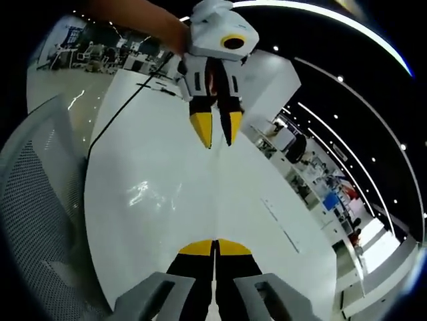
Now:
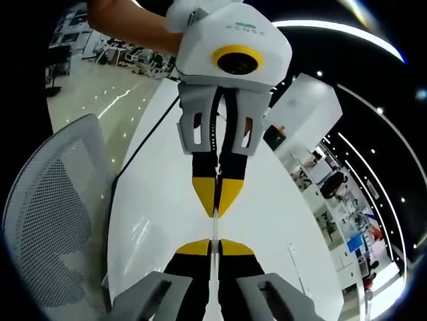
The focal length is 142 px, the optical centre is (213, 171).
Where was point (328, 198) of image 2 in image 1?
[295, 163]
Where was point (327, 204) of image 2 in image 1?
[296, 169]
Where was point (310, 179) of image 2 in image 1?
[274, 147]
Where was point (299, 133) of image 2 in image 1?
[257, 106]
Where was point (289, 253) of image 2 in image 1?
[268, 209]
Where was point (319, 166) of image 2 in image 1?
[281, 135]
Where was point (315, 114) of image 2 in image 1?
[272, 86]
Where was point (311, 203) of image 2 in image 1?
[281, 170]
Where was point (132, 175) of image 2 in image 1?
[100, 153]
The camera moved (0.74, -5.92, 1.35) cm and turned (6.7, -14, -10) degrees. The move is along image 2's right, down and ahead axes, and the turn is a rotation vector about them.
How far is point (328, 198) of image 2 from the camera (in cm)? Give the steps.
Match in image 1: (295, 163)
Lens distortion: too large to triangulate
Depth ≈ 185.2 cm
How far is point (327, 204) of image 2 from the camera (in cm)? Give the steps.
Match in image 1: (296, 169)
Lens distortion: too large to triangulate
Depth ≈ 172.6 cm
